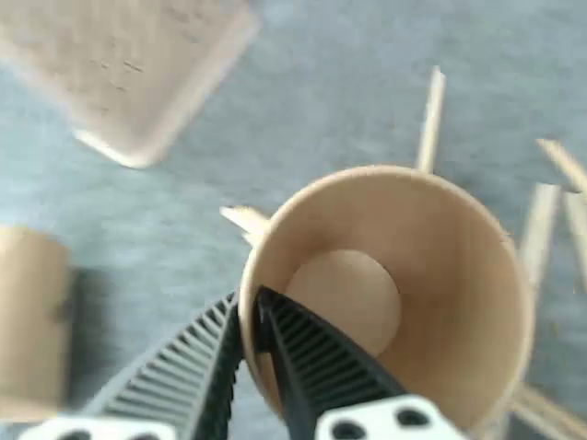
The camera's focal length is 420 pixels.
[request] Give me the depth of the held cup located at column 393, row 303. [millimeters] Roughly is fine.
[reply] 184
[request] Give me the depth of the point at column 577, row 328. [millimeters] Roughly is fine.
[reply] 182
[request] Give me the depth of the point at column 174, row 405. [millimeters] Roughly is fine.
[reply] 80
